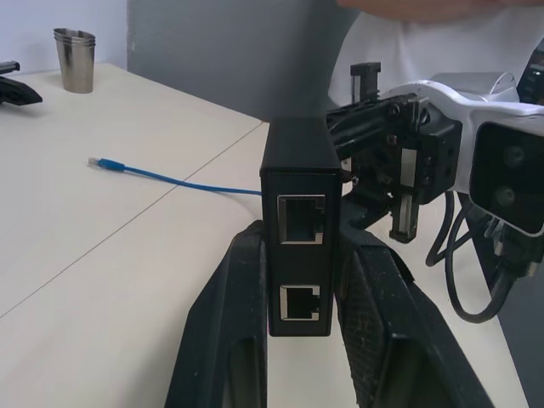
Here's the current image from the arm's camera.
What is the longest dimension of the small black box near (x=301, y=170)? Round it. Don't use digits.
Three inches
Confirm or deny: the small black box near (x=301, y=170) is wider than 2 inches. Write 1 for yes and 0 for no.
0
